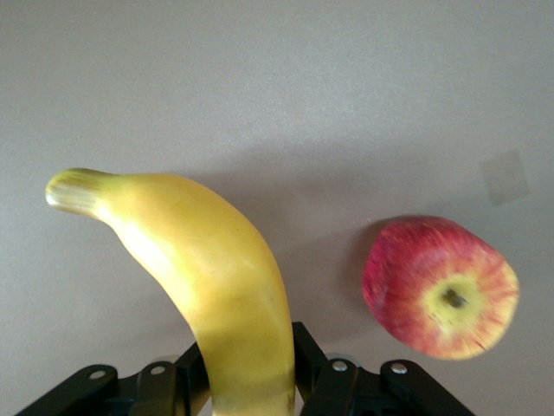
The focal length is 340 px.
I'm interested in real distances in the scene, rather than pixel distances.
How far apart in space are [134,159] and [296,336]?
0.464ft

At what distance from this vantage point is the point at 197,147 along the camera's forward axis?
201mm

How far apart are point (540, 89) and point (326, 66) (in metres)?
0.125

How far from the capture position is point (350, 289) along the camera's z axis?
0.215 m

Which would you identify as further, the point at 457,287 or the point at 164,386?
the point at 457,287

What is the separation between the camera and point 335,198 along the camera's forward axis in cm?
20.5

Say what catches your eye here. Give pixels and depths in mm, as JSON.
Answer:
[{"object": "apple", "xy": [441, 290], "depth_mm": 154}, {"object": "banana", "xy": [217, 277], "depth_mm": 106}]

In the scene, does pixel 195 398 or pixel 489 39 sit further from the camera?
pixel 489 39

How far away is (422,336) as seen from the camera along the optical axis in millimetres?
156

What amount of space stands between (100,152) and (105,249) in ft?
0.198

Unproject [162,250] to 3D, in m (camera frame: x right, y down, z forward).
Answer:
(-0.037, 0.012, 0.106)

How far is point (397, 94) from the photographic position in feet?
0.637

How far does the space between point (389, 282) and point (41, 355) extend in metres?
0.234

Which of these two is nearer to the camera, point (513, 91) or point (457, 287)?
point (457, 287)

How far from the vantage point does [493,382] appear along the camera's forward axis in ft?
0.743

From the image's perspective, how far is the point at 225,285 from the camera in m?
0.106

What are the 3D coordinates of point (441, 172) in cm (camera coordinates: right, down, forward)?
(9.8, -2.3, 20.2)

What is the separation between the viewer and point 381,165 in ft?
0.660
